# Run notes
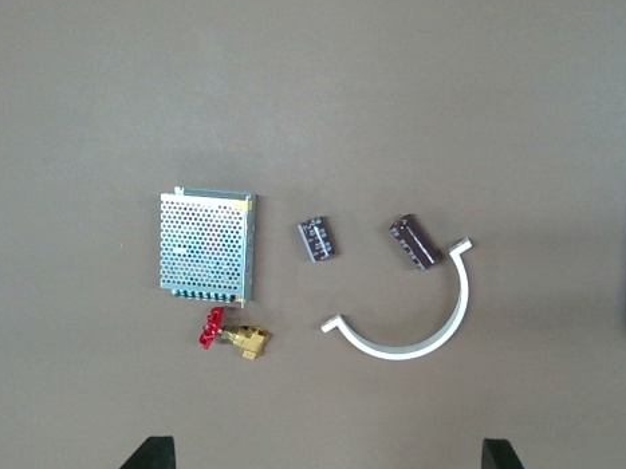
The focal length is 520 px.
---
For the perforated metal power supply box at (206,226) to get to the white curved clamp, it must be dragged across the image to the right.
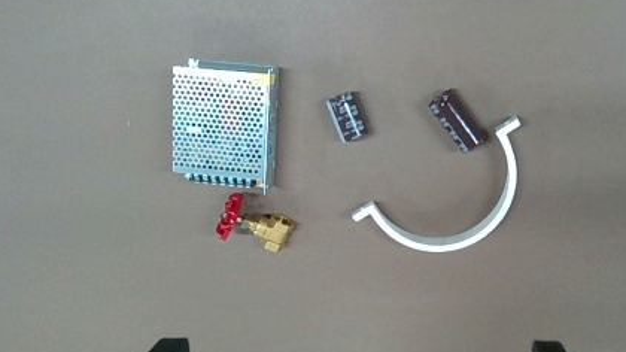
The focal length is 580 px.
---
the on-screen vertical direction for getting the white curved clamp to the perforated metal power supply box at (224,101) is up
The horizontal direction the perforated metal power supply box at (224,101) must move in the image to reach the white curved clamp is right.
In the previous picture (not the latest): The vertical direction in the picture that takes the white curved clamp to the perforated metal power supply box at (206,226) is up.
